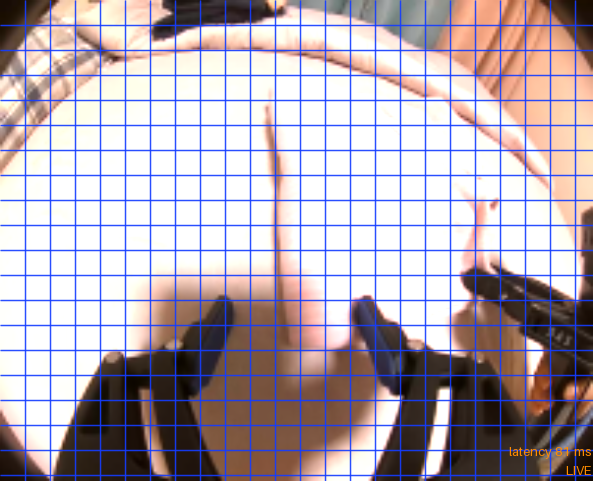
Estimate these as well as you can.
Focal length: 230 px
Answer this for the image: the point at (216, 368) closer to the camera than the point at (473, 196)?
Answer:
yes
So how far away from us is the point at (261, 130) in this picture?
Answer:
18.6 centimetres
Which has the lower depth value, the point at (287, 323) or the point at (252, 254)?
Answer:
the point at (287, 323)
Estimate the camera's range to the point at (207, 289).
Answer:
11.1 centimetres
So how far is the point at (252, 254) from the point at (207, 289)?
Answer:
3.2 centimetres
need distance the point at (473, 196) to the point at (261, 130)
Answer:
18.6 centimetres
